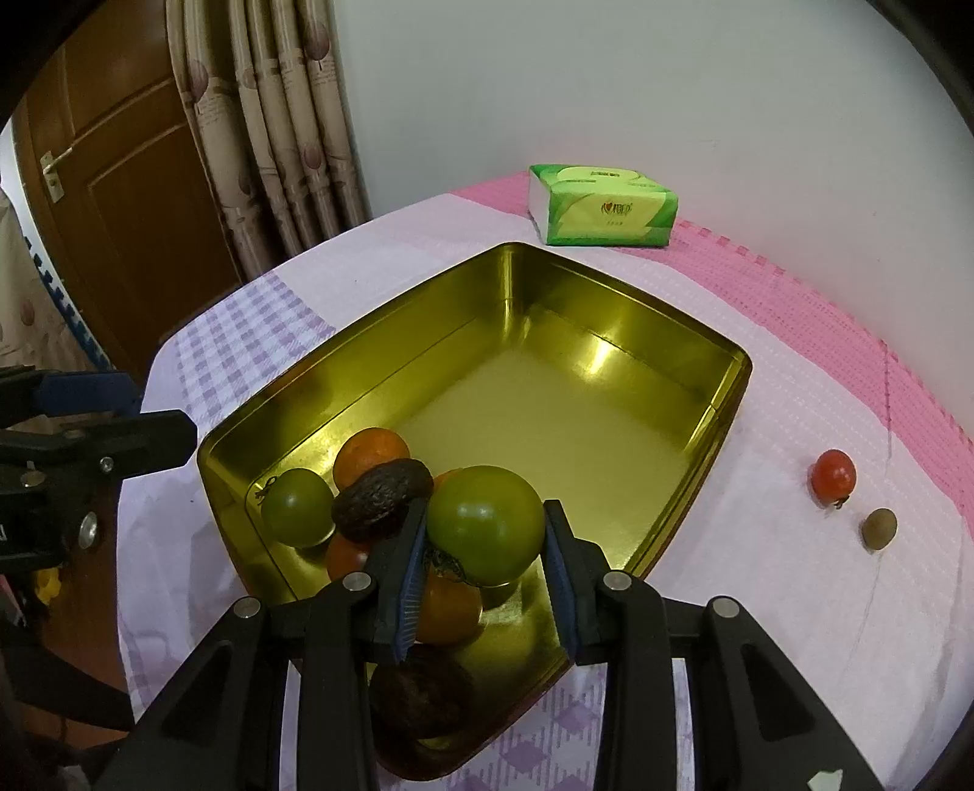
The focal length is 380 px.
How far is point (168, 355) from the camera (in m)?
0.279
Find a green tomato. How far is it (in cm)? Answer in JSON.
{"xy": [485, 517], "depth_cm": 9.5}
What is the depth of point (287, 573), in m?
0.150
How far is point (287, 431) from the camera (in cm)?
18.6
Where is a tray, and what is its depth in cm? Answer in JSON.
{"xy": [525, 361], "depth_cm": 22.6}
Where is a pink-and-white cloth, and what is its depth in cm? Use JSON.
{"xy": [772, 533], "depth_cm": 14.4}
